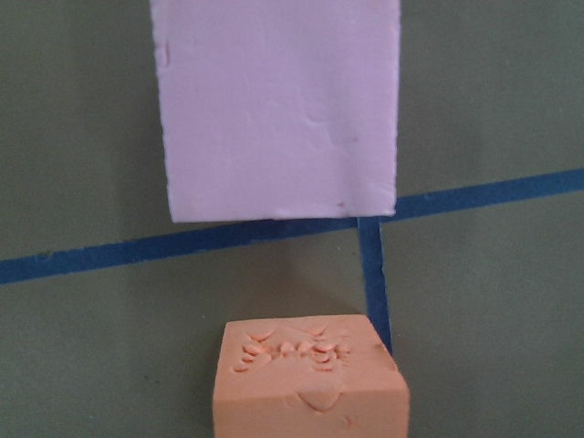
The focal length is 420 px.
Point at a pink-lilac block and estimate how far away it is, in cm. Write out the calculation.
Location: (278, 109)
Endpoints: (161, 110), (397, 110)
Size in pixels = 397 - 161 = 236 px
Actual size ≈ 6.2 cm
Depth = focal length × actual size / size in pixels = 420 × 6.2 / 236 = 11.0 cm
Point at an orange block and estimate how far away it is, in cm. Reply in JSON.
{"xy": [308, 383], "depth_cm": 12.7}
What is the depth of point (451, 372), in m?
0.199
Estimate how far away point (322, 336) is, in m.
0.154
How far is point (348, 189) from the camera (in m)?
0.118
